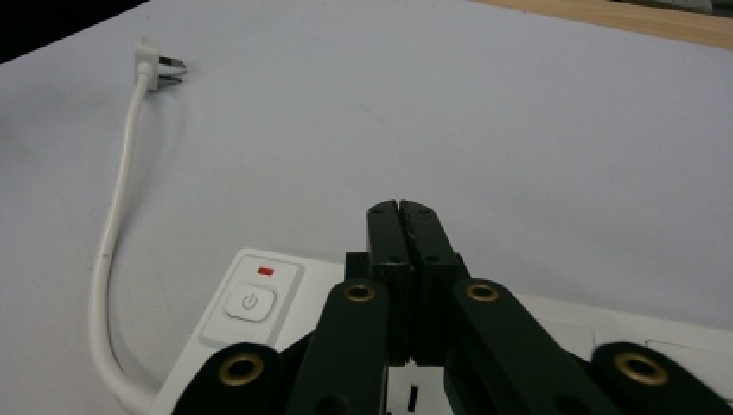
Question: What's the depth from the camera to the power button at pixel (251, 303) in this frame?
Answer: 13.8 cm

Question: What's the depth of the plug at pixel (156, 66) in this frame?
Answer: 28.9 cm

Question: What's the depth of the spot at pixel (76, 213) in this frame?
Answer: 22.2 cm

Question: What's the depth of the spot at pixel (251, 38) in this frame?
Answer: 34.5 cm

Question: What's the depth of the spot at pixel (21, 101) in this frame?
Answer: 32.2 cm

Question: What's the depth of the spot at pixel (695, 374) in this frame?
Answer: 10.6 cm

